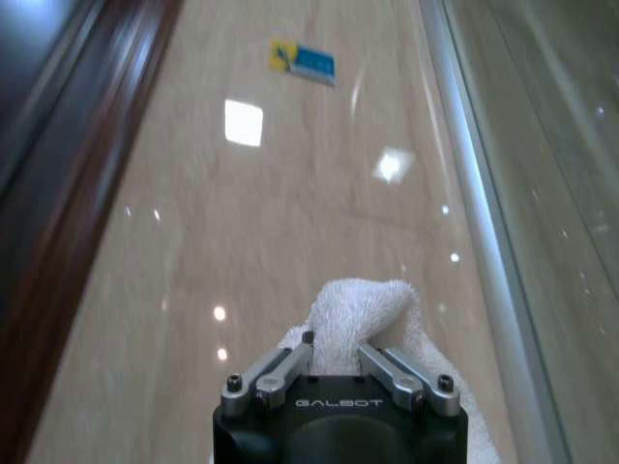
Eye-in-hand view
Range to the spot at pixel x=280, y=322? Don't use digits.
forty-one centimetres
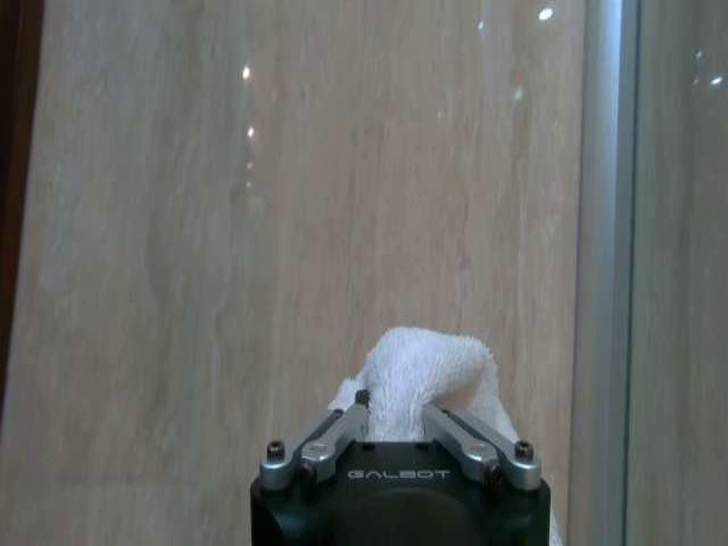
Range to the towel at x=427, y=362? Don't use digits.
twenty centimetres
